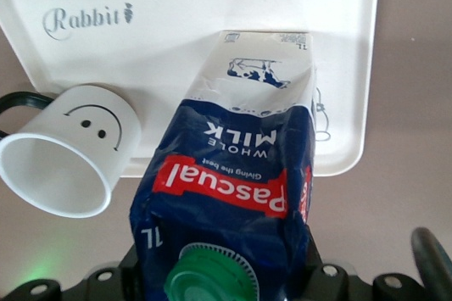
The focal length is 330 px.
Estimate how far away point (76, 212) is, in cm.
28.6
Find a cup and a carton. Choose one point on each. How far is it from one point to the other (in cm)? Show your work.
Cup: pixel (69, 160), depth: about 29.8 cm
Carton: pixel (237, 160), depth: about 13.8 cm
Difference in the image plane: about 16.0 cm
Depth difference = 29.8 - 13.8 = 16.0 cm
Distance = sqrt(difference in the image plane^2 + depth difference^2) = sqrt(16.0^2 + 16.0^2) = 22.6 cm
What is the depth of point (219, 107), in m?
0.166
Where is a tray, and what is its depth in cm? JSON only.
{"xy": [187, 6], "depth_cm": 26.3}
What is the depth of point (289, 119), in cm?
15.8
